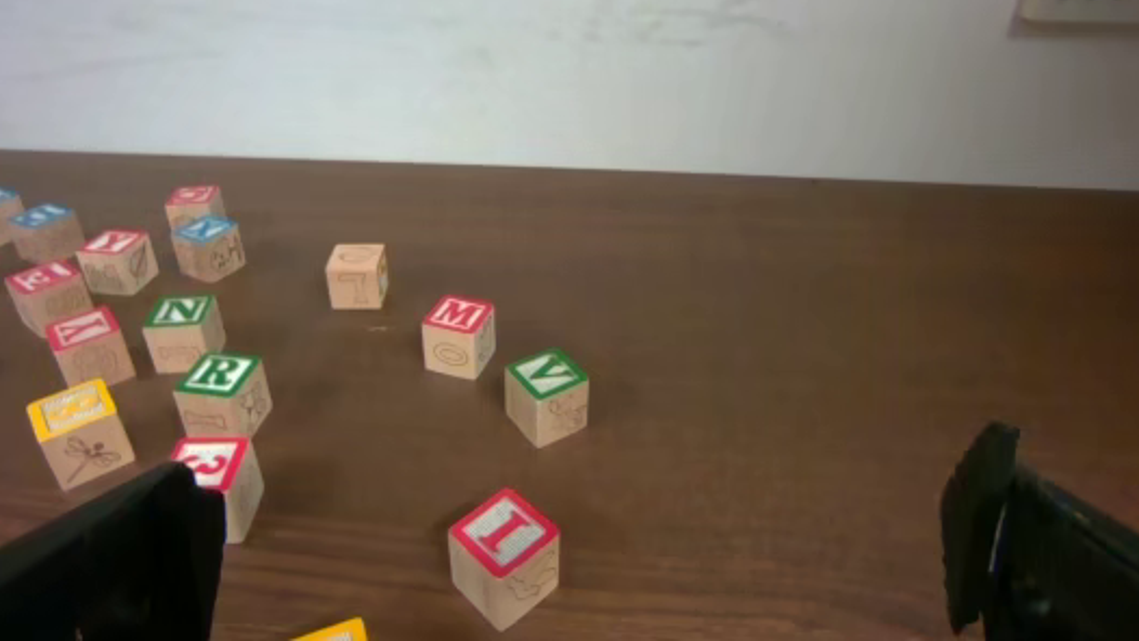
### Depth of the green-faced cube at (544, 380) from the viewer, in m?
0.333 metres

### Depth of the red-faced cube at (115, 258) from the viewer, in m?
0.428 metres

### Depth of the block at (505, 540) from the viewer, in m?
0.255 metres

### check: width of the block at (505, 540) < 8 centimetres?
yep

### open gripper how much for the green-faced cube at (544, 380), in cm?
4.4 centimetres

